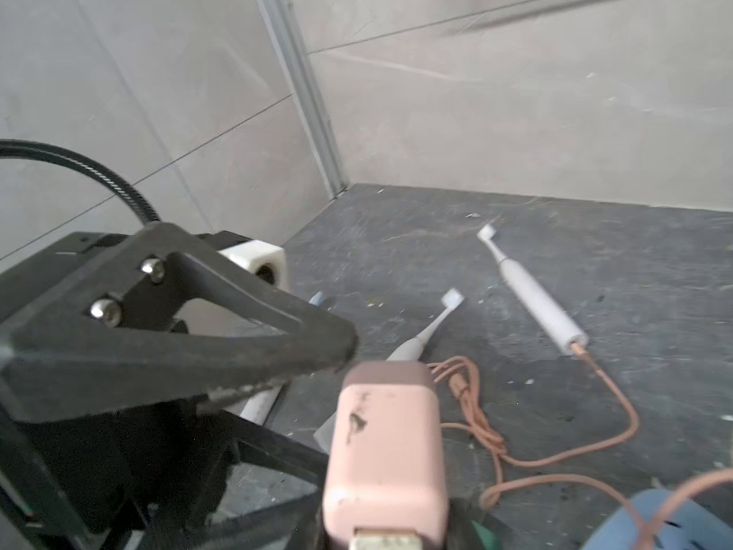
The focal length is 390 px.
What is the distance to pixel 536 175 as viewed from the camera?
547 mm

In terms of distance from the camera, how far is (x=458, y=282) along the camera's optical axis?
1.517ft

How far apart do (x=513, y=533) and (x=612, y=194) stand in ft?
1.361

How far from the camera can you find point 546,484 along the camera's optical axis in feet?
0.871

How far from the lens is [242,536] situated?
129 millimetres

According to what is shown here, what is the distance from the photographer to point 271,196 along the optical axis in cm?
75.2

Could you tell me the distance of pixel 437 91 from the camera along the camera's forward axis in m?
0.589

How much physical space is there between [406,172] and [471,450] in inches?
20.22

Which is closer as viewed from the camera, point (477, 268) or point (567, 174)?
point (477, 268)

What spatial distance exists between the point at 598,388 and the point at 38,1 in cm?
71.6

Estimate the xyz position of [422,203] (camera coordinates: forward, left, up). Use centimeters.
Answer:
(63.9, -9.3, 10.9)

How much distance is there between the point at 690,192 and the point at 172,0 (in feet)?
2.361

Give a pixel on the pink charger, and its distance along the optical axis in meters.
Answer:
(384, 458), 0.086 meters

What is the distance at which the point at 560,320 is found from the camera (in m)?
0.344

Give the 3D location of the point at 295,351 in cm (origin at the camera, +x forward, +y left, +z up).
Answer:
(10.1, 1.8, -1.9)

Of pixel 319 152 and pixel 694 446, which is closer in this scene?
pixel 694 446

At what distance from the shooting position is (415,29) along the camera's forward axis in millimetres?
560
